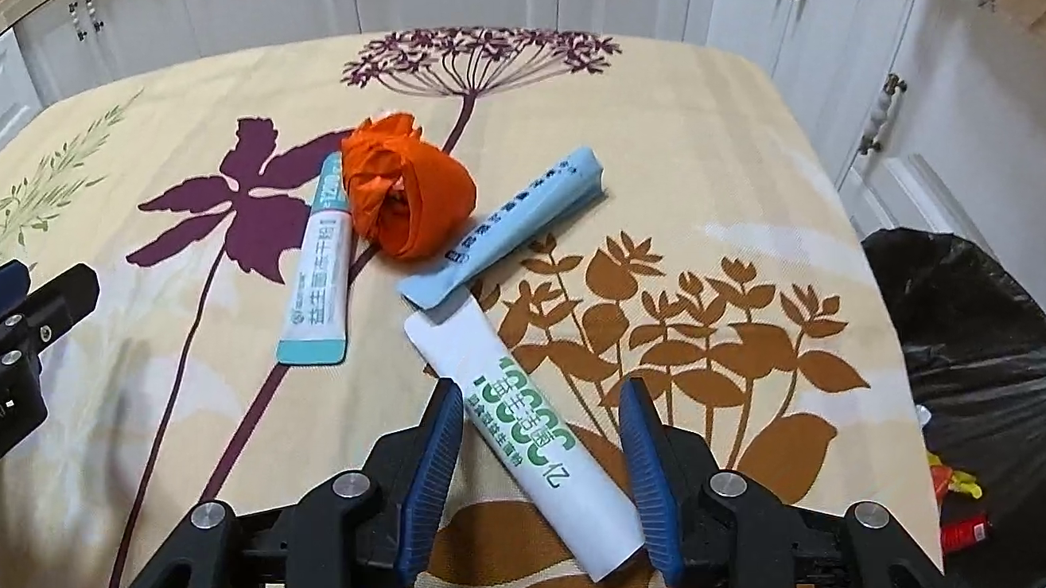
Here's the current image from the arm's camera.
Operator: How distant is the long light-blue sachet seen at (569, 186) from the white tube seen at (564, 480)?
Robot: roughly 10.3 cm
Operator: need width of the white tube seen at (564, 480)
Robot: roughly 1.8 cm
Operator: Report the depth value at the white tube seen at (564, 480).
Robot: roughly 10.8 cm
Operator: what depth is the long light-blue sachet seen at (569, 186) at
Robot: roughly 17.3 cm
